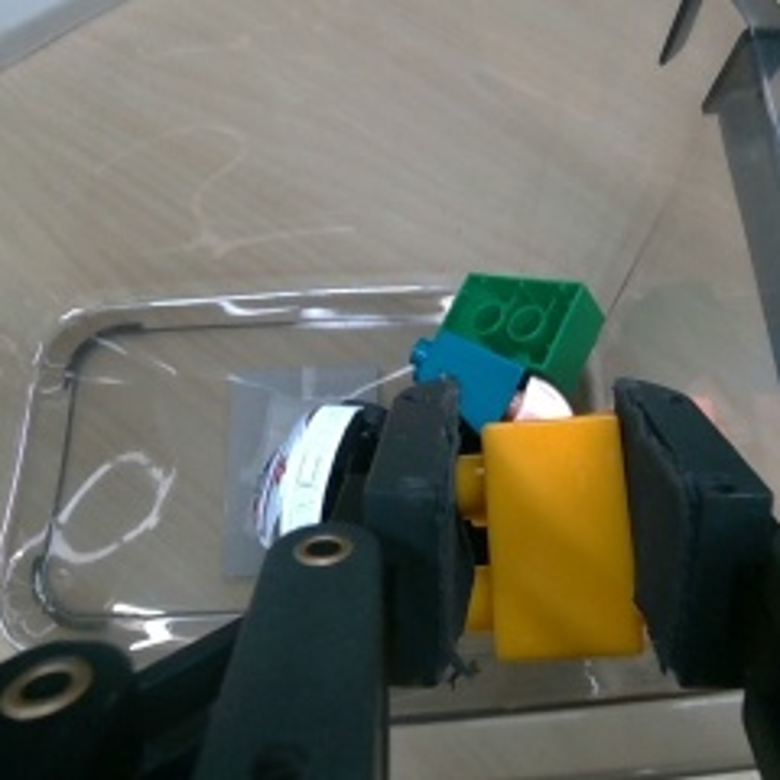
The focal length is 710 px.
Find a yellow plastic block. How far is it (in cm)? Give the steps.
Pixel: (567, 615)
Endpoints: (554, 422), (570, 659)
Size in pixels = √((570 - 554)² + (659 - 422)²) = 238 px
Real size ≈ 3.0 cm
Depth = focal length × real size / size in pixels = 710 × 3.0 / 238 = 8.9 cm
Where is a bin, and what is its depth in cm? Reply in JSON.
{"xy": [60, 398], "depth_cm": 24.3}
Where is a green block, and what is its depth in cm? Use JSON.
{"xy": [531, 316], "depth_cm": 22.7}
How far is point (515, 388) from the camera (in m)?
0.209
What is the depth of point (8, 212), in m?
0.271
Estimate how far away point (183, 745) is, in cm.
6.1
